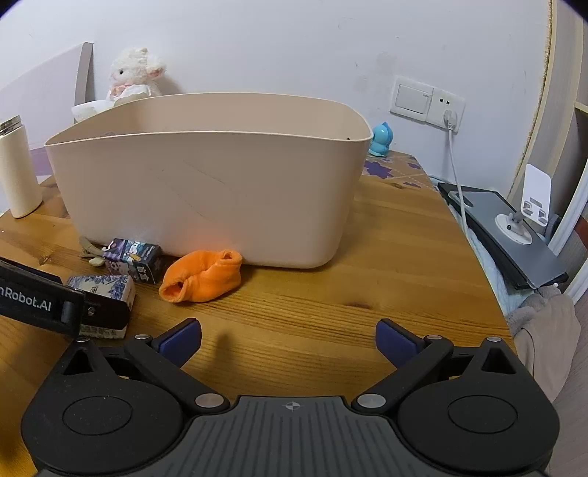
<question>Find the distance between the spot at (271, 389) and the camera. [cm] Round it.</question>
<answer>about 15 centimetres</answer>
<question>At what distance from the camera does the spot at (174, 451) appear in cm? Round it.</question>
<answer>about 4 centimetres</answer>
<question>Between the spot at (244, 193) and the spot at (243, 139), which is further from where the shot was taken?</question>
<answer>the spot at (244, 193)</answer>
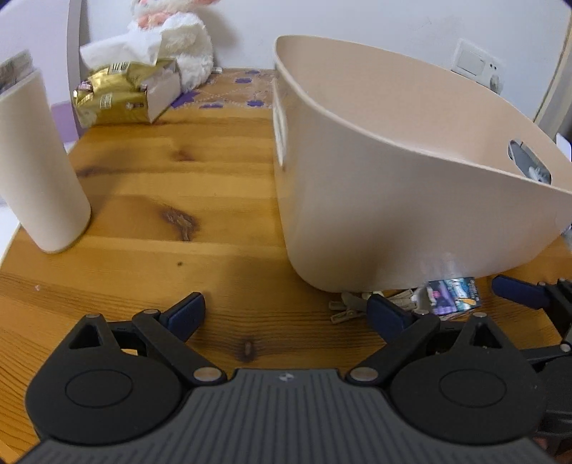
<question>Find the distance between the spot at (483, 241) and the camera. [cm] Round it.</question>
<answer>about 11 centimetres</answer>
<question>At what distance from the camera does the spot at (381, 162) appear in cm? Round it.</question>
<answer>about 8 centimetres</answer>
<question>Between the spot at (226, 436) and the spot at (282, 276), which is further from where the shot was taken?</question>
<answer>the spot at (282, 276)</answer>
